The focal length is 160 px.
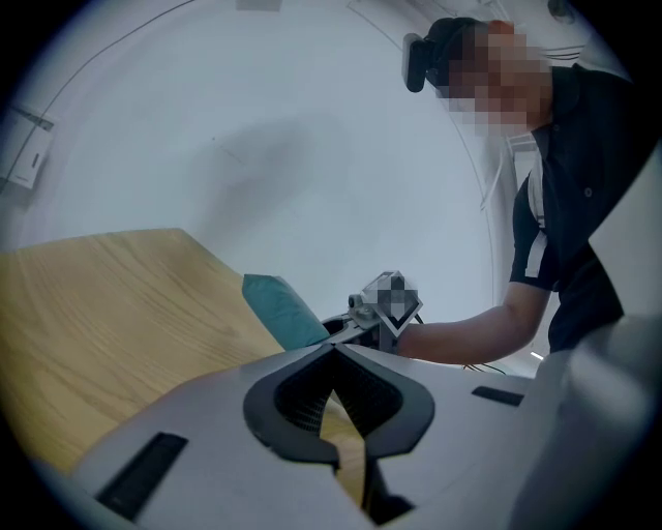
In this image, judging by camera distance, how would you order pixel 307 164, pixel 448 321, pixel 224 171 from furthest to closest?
pixel 448 321
pixel 307 164
pixel 224 171

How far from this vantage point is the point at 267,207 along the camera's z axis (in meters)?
0.420

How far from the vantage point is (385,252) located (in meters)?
0.617

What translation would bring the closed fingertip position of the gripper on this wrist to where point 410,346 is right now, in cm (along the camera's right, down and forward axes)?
(11.1, 6.9, 9.6)

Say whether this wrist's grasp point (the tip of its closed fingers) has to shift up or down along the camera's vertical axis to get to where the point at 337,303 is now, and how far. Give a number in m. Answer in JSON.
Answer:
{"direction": "down", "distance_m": 0.094}

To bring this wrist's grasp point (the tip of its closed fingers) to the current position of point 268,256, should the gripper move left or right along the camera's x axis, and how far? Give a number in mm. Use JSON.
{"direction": "left", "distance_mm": 199}

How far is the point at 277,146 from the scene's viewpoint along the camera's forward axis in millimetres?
385

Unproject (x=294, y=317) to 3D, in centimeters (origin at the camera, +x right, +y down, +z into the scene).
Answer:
(-4.9, 6.9, 19.8)

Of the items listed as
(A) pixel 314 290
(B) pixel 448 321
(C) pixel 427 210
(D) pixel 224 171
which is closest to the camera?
(D) pixel 224 171

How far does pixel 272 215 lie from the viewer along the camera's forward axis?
16.98 inches

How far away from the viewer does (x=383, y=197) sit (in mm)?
558

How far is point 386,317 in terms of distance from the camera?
0.198 m

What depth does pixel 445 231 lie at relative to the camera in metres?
0.755

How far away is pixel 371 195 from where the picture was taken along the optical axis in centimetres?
53.8

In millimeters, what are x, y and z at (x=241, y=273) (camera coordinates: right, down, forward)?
(-270, 25, 431)

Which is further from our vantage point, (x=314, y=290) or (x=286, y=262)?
(x=314, y=290)

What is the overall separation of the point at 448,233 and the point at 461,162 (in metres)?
0.513

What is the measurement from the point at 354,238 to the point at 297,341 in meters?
0.425

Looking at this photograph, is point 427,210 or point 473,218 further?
point 473,218

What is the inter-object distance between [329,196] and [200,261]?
422mm

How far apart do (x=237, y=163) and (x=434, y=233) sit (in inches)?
35.06

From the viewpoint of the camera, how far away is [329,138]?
0.434 meters

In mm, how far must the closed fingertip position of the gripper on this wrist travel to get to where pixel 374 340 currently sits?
123

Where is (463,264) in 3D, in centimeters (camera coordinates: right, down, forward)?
(95.4, -0.6, 93.0)

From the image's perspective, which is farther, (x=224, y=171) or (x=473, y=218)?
(x=473, y=218)

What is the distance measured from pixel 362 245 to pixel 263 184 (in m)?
0.389

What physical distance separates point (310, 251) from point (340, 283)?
0.166 metres
